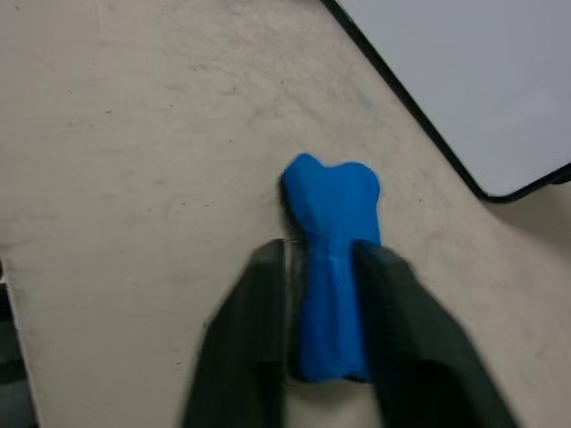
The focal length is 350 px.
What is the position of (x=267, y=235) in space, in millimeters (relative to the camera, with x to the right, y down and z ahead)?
(-5, 8, 130)

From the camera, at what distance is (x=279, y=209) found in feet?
0.454

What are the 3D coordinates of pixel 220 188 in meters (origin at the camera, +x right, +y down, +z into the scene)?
(-0.022, -0.009, 0.130)

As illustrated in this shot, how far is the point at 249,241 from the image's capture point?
126 millimetres

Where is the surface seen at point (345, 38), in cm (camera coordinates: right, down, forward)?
(4.1, -11.1, 22.1)

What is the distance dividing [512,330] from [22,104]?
0.221m

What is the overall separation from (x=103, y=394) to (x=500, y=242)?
19.9cm

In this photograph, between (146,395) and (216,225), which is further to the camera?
(216,225)

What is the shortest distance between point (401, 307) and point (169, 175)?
3.49 inches

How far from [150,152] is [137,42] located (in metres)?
0.057

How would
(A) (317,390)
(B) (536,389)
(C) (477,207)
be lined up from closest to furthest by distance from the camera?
1. (A) (317,390)
2. (B) (536,389)
3. (C) (477,207)

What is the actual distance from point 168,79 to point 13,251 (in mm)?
86

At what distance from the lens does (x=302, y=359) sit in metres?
0.102

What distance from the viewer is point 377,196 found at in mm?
140

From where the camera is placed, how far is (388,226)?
0.531ft

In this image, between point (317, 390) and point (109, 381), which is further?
point (317, 390)

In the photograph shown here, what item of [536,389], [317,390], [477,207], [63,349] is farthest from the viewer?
[477,207]

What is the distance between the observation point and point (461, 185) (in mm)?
202

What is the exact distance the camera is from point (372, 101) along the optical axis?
0.202 metres

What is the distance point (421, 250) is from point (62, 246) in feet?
0.471

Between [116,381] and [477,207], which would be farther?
[477,207]

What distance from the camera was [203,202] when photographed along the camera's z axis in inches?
4.88

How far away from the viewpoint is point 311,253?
0.119 meters
